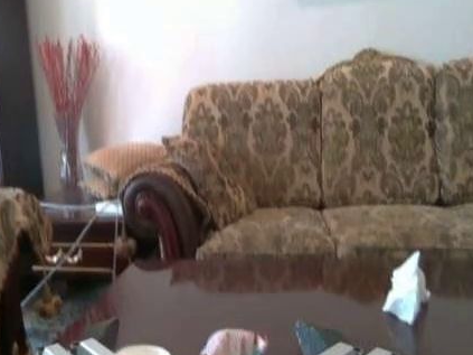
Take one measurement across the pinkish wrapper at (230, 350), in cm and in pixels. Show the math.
Actual size ~ 8.8 cm
Edges: (202, 350), (265, 350)
Apparent size = 265 - 202 = 63 px
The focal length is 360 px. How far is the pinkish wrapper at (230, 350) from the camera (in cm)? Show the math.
Distance = focal length * actual size / apparent size = 360 * 8.8 / 63 = 50.3 cm
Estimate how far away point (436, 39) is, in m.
1.929
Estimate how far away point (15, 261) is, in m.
1.088
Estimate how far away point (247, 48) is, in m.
2.178
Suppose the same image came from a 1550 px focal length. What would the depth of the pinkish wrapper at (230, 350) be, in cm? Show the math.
Distance = focal length * actual size / apparent size = 1550 * 8.8 / 63 = 216.5 cm
